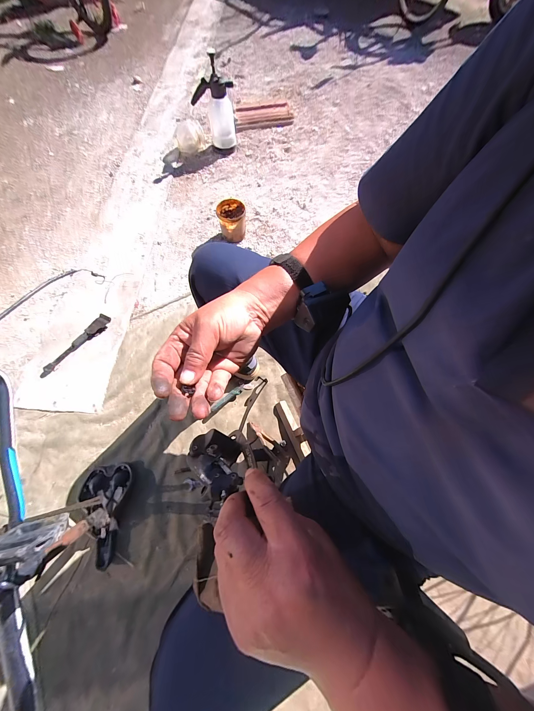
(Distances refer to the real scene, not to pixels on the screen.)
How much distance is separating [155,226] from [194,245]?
0.214m

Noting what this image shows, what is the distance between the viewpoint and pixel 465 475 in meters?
0.150

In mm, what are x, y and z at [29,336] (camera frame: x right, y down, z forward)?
(-890, -72, 913)

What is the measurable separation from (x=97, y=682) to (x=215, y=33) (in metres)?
3.261

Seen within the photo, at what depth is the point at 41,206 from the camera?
1.161 meters

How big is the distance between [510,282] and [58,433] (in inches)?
41.16

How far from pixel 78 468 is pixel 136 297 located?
633mm

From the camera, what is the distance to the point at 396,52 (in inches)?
59.16

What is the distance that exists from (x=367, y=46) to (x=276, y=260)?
227.3 cm

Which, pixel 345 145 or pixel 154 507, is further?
pixel 345 145

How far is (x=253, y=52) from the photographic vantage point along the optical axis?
5.029 ft

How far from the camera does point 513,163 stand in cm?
13.1

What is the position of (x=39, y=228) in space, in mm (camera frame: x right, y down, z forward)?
(-1037, -581, 1109)

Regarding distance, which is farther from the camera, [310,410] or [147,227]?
[147,227]

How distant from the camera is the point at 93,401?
2.615 feet

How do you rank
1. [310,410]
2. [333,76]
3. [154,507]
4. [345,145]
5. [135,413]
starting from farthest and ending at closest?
[333,76] > [345,145] > [135,413] > [154,507] > [310,410]

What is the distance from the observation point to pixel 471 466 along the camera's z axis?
0.481 ft

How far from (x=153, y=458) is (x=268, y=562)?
0.702 meters

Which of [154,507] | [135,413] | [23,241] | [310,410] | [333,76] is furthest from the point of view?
[333,76]

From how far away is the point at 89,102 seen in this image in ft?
4.897

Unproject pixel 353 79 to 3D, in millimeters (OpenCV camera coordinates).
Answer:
(510, -1641, 1443)

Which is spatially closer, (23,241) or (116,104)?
(23,241)

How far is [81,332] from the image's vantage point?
0.894 meters
